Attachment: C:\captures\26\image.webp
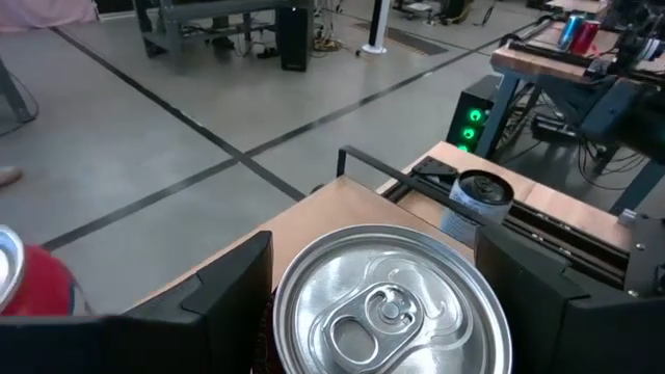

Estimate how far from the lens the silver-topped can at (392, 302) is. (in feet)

Looks like 0.3 feet.

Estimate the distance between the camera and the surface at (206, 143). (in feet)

Roughly 7.2 feet from the viewpoint.

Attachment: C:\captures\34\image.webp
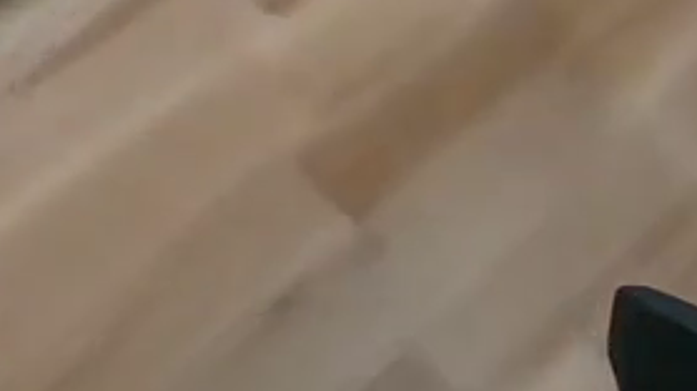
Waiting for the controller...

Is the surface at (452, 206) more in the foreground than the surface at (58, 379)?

no

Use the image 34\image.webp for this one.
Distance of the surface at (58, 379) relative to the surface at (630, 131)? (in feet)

roughly 0.8 feet

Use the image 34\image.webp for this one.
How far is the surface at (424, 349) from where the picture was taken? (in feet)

1.0 feet, roughly.

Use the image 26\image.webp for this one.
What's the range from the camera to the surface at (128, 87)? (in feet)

I'd estimate 9.0 feet.

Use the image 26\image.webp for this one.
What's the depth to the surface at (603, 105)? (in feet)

It's 1.0 feet away.

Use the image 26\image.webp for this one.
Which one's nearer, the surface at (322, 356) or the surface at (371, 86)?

The surface at (322, 356), I think.

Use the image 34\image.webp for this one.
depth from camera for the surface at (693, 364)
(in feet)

Looks like 0.3 feet.

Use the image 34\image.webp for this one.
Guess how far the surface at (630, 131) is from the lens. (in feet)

It's 1.2 feet away.

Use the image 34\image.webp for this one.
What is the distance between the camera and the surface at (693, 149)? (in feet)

About 1.2 feet.

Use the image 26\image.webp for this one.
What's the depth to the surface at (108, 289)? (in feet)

The surface at (108, 289) sits about 4.3 feet away.

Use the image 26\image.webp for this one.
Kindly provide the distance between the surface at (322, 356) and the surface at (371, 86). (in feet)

Straight line: 10.7 feet.

